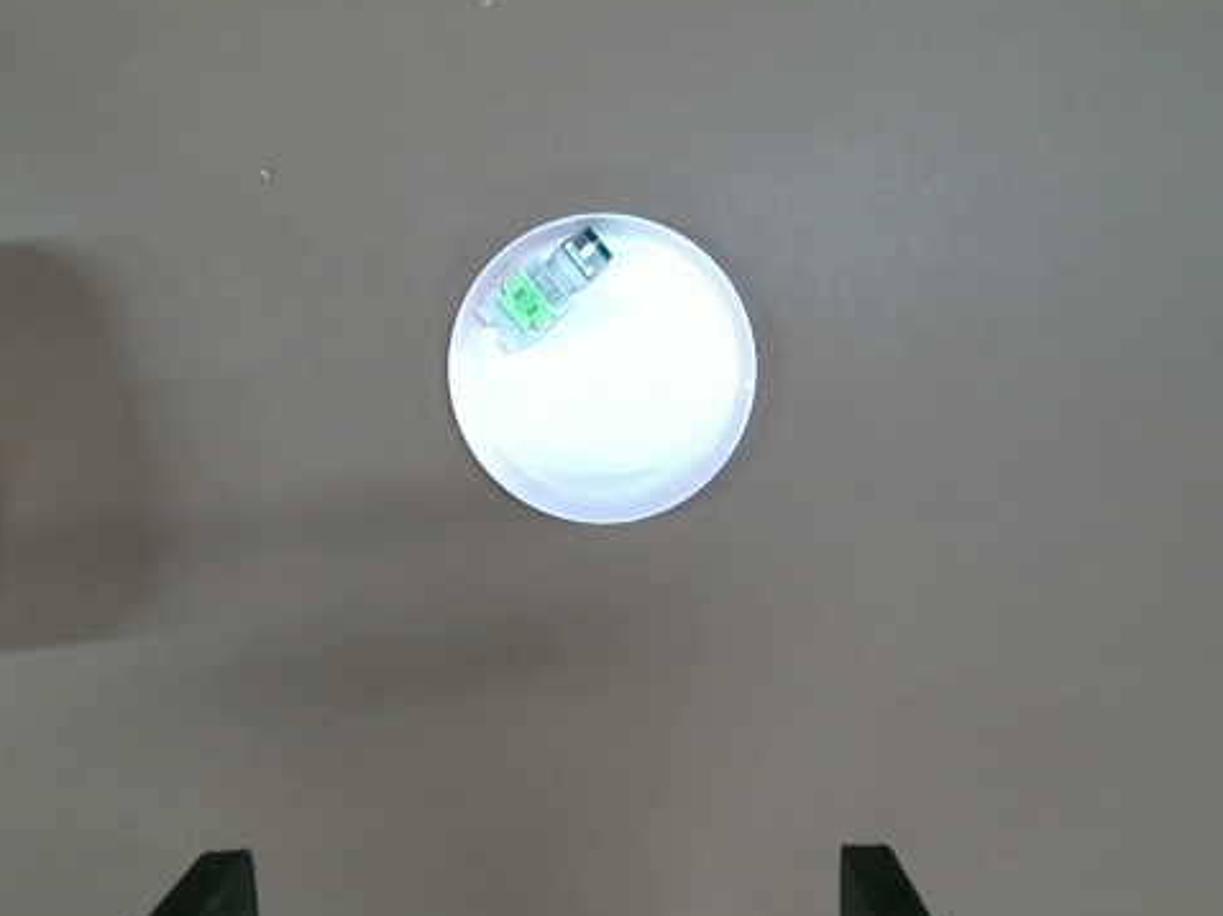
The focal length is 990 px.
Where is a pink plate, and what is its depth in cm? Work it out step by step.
Position in the image: (635, 426)
Edges: (602, 213), (602, 523)
Size in pixels = 523 − 213 = 310 px
Real size ≈ 18.6 cm
Distance = focal length × real size / size in pixels = 990 × 18.6 / 310 = 59.4 cm
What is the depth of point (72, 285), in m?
0.614
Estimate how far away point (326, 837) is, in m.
0.671
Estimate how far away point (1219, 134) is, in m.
0.574
